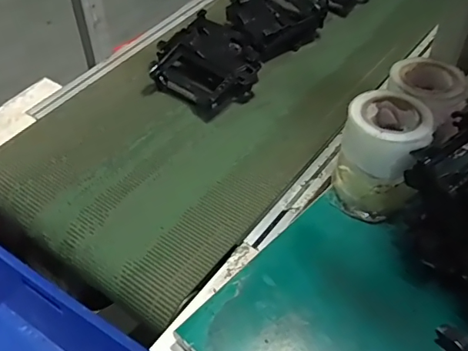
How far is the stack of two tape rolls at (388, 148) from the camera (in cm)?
74.6
